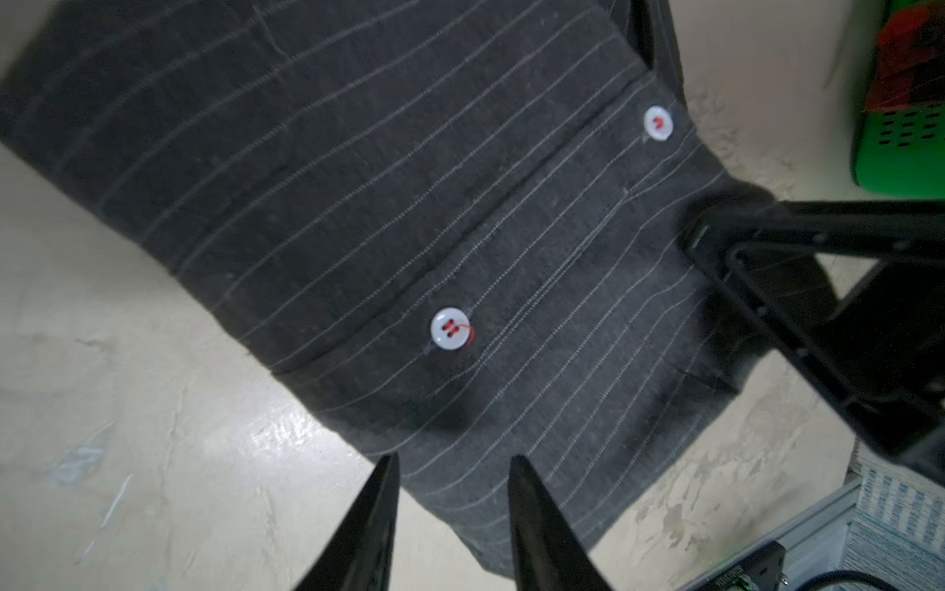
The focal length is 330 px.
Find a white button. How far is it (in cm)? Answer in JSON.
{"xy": [451, 329], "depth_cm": 10.3}
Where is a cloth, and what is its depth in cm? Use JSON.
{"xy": [362, 165], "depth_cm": 9.7}
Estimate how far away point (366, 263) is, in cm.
9.7
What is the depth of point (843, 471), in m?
0.43
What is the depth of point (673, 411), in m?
0.13
